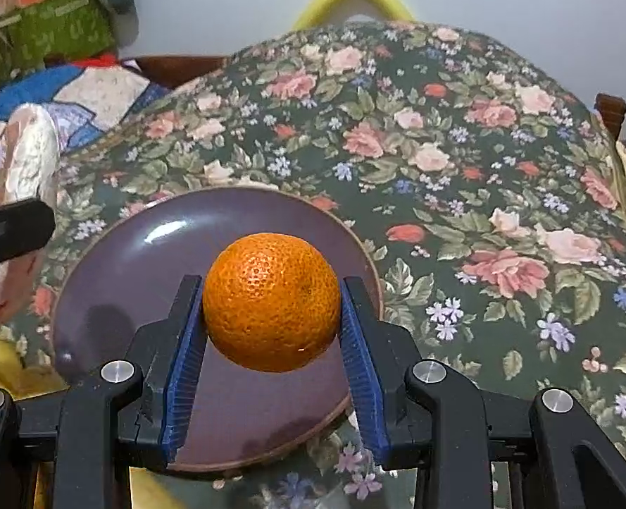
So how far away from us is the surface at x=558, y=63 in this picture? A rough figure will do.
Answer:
1.21 metres
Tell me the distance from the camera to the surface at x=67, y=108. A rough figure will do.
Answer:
0.82 metres
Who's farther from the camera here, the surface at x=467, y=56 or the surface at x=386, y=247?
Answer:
the surface at x=467, y=56
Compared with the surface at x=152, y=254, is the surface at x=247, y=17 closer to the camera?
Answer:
nope
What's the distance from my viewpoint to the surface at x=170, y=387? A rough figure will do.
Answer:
0.08 metres
